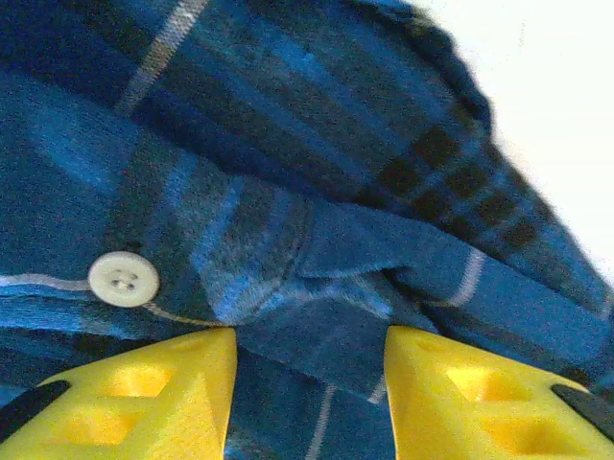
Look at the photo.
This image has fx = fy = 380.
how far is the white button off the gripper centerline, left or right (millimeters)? 35 mm to the left
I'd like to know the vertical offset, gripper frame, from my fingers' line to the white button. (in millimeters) 29 mm up
